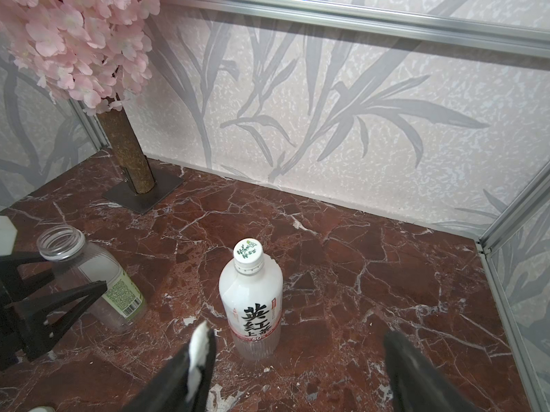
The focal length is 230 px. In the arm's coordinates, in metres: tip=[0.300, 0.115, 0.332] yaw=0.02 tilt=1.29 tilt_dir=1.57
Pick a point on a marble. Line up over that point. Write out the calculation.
Marble: pixel (376, 275)
Spot straight below the gripper: below the picture
Gap right in the picture ~ 0.184 m
Gap up in the picture ~ 0.238 m
Picture right, in the arm's axes = (cos(yaw), sin(yaw)) = (cos(0.02), sin(0.02)) = (1.000, 0.020)
Picture up, in the arm's axes = (-sin(yaw), cos(yaw)) = (-0.020, 1.000)
Move = gap right * picture right + gap up * picture up = 0.184 * (1.000, 0.020) + 0.238 * (-0.020, 1.000) = (0.179, 0.242) m
New position = tip + move = (0.300, 0.115) + (0.179, 0.242) = (0.479, 0.357) m
Length of the move = sqrt(0.179**2 + 0.242**2) = 0.301 m
Lined up before the move (within 0.02 m)? 0.301 >= 0.02, so no
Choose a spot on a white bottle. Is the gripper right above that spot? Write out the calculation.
White bottle: pixel (250, 278)
Spot straight below the gripper: below the picture
Gap right in the picture ~ -0.045 m
Gap up in the picture ~ 0.098 m
Picture right, in the arm's axes = (cos(yaw), sin(yaw)) = (cos(0.02), sin(0.02)) = (1.000, 0.020)
Picture up, in the arm's axes = (-sin(yaw), cos(yaw)) = (-0.020, 1.000)
Move = gap right * picture right + gap up * picture up = -0.045 * (1.000, 0.020) + 0.098 * (-0.020, 1.000) = (-0.047, 0.097) m
New position = tip + move = (0.300, 0.115) + (-0.047, 0.097) = (0.253, 0.212) m
Length of the move = sqrt((-0.047)**2 + 0.097**2) = 0.108 m
Lined up (within 0.02 m)? 0.108 >= 0.02, so no
